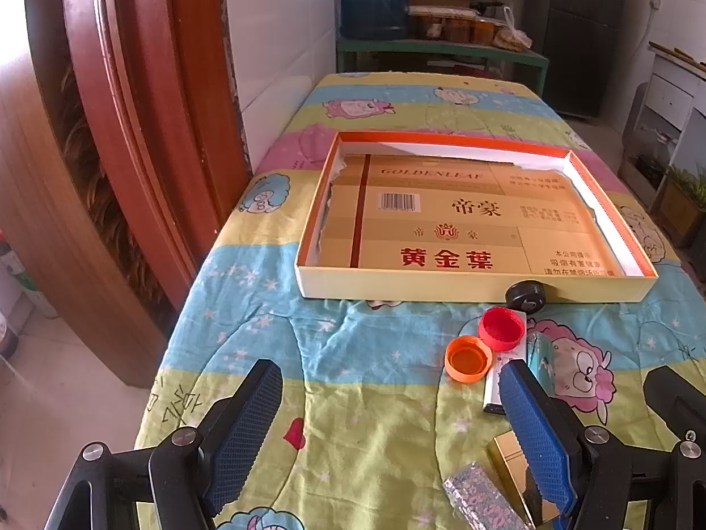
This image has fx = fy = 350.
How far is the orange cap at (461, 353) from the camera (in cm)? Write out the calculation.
Real size ~ 3.1 cm
Edge pixels: (450, 342), (483, 376)
Size in the image = sqrt((483 - 450)**2 + (376 - 342)**2) = 47 px
Depth = focal length * real size / size in the image = 350 * 3.1 / 47 = 23.1 cm
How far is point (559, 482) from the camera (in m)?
0.064
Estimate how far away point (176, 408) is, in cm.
18.5
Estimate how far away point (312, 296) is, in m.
0.253
